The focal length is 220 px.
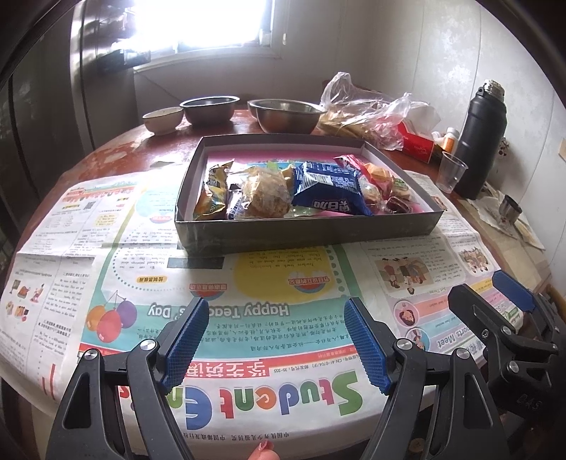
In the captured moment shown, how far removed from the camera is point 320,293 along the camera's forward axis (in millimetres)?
174

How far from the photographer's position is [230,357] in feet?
0.426

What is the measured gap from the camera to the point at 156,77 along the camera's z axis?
2.873 feet

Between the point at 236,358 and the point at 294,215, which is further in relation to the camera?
the point at 294,215

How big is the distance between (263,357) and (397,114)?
18.55 inches

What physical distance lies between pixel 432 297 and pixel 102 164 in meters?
0.608

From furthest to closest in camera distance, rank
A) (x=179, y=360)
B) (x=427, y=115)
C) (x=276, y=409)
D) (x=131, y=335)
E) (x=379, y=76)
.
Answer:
1. (x=379, y=76)
2. (x=427, y=115)
3. (x=131, y=335)
4. (x=276, y=409)
5. (x=179, y=360)

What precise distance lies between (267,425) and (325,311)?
0.096 m

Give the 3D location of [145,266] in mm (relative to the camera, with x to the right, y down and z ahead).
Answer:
(-122, 22, 174)

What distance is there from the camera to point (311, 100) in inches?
48.18

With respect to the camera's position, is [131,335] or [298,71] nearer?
[131,335]

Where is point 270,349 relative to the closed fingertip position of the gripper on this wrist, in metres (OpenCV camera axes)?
(-0.005, 0.039, 0.007)

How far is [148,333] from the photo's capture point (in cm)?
13.2

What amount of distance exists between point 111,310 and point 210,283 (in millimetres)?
93

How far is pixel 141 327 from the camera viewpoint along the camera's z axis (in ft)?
0.439

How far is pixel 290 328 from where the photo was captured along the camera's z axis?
0.150 metres

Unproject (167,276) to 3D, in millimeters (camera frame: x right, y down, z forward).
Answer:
(-96, 29, 170)

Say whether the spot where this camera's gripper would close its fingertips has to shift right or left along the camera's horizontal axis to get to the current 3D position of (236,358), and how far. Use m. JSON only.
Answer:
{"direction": "left", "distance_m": 0.028}

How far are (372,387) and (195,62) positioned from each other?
1.504 m

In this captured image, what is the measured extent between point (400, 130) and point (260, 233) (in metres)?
0.521

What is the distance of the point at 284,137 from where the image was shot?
0.341 m

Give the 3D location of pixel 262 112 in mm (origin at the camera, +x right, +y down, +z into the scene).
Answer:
(-33, -263, 388)

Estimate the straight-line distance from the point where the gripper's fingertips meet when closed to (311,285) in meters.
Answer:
0.056

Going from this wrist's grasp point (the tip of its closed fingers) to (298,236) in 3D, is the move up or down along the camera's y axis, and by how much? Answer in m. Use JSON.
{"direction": "up", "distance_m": 0.040}

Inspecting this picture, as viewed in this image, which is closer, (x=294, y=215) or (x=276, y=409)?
(x=276, y=409)

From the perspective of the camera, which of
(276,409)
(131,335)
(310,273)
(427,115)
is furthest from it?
(427,115)

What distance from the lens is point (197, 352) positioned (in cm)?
12.9
